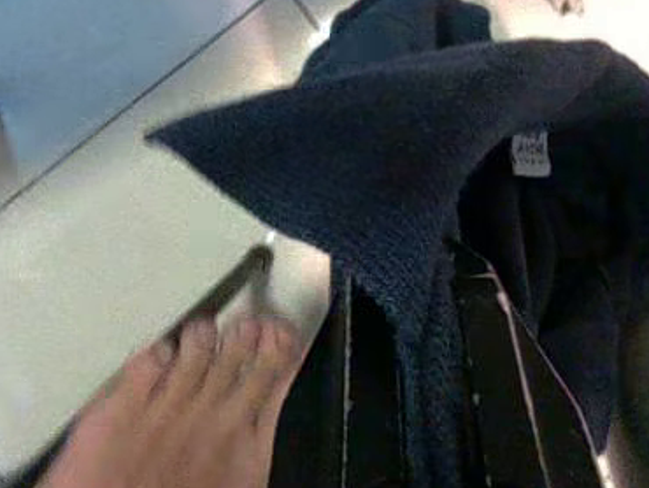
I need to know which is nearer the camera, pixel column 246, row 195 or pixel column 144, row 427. pixel column 246, row 195
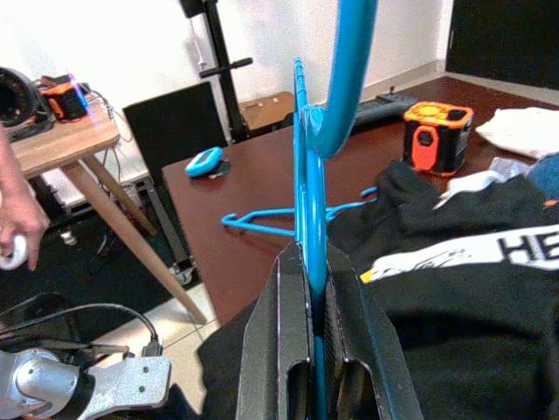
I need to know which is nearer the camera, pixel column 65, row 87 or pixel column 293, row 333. pixel column 293, row 333
